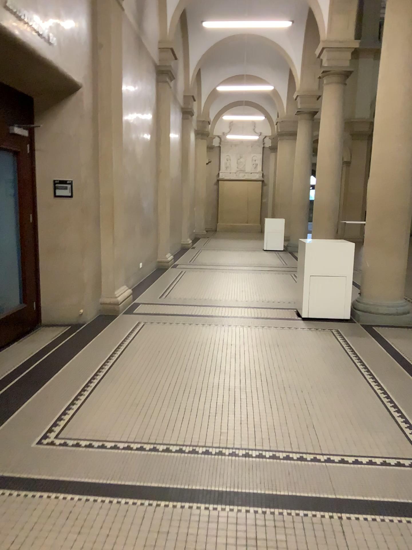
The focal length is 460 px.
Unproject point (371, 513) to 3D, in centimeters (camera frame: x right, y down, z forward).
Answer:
(80, 117, 222)

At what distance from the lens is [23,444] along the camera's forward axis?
9.03ft

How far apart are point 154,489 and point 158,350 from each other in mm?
2213

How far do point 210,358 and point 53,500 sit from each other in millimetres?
2212

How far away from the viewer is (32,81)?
4453 millimetres

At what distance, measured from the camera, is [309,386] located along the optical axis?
3691 mm

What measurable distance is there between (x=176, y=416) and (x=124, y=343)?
171cm

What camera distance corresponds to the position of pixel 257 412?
10.6ft

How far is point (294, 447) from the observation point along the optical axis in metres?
2.79

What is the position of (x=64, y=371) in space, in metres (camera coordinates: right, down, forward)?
(-1.23, 0.85, 3.94)

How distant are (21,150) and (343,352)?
3900 mm

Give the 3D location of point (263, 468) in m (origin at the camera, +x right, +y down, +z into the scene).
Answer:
(0.32, 1.09, 2.55)

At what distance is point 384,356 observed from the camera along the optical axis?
4.39 meters

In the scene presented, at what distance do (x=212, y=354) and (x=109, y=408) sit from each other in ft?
4.61

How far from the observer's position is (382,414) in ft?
10.6

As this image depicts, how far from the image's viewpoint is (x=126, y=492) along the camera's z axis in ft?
7.66

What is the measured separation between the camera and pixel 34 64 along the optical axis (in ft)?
13.4

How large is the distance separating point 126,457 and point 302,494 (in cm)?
100
